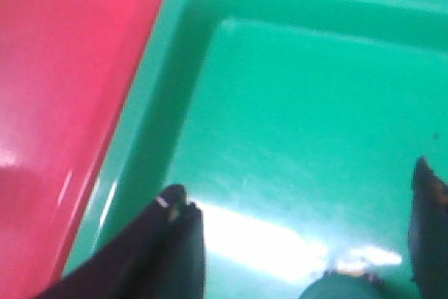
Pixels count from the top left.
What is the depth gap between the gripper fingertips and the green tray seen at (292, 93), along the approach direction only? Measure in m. 0.176
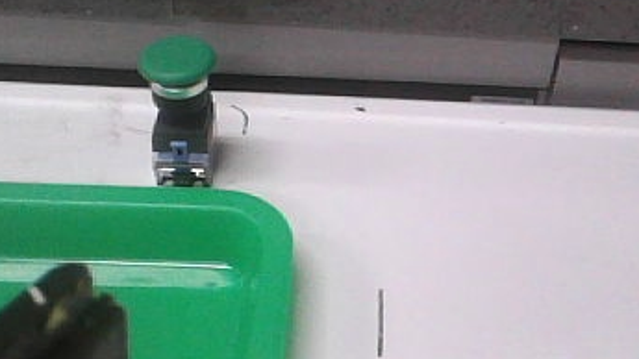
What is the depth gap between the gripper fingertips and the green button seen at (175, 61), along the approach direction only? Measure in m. 0.329
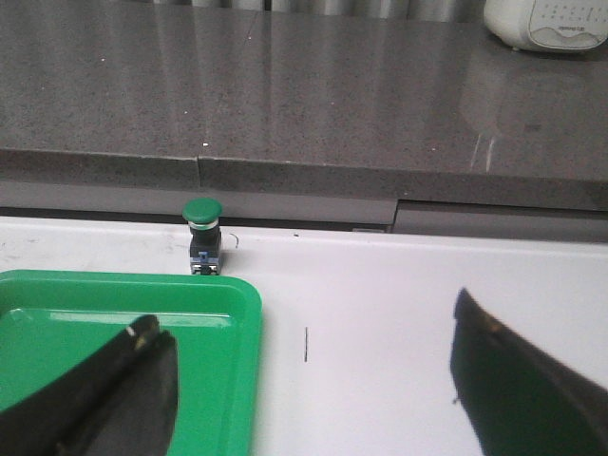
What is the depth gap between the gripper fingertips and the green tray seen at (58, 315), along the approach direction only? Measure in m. 0.277
